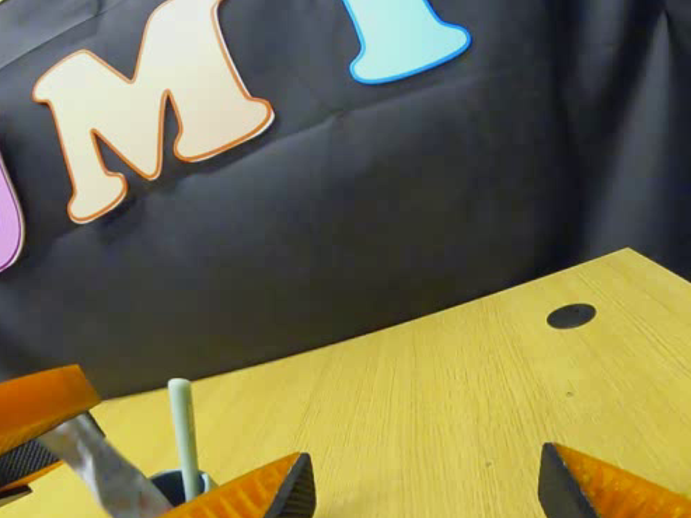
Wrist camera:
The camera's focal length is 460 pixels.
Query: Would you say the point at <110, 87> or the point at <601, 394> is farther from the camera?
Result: the point at <110, 87>
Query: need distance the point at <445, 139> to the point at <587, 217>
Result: 23.4 centimeters
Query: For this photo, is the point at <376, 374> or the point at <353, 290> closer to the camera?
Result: the point at <376, 374>
